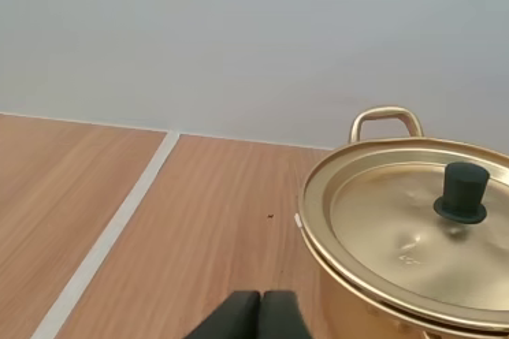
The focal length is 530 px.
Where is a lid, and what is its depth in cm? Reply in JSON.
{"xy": [452, 231], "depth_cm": 26.7}
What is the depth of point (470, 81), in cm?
45.2
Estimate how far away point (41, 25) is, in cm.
44.9
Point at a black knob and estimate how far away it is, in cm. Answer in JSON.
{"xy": [457, 204], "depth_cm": 27.4}
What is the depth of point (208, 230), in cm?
37.5
